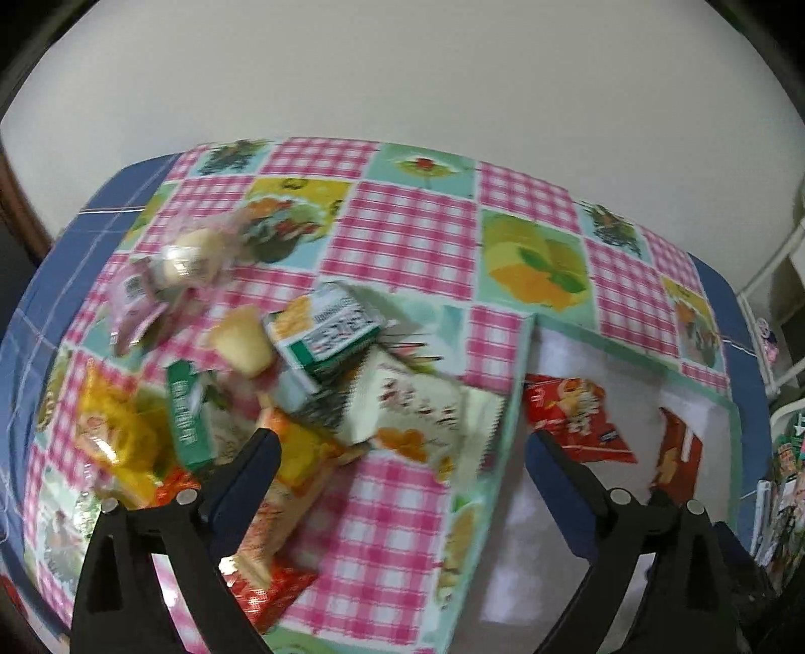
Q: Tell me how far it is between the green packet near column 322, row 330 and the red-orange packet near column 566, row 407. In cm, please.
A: 15.3 cm
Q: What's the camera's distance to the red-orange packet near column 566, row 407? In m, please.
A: 0.156 m
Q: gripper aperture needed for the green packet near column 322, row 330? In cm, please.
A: 6.1 cm
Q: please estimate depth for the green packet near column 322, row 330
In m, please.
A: 0.188 m
